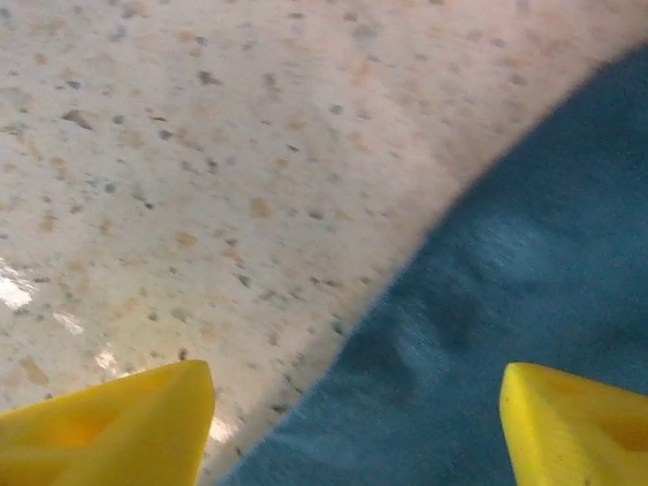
[INFO] fingertips to the slate-blue cloth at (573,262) along approach axis (mm): 32
[INFO] finger alignment to the slate-blue cloth (mm; positive means right and up): [56, 11]
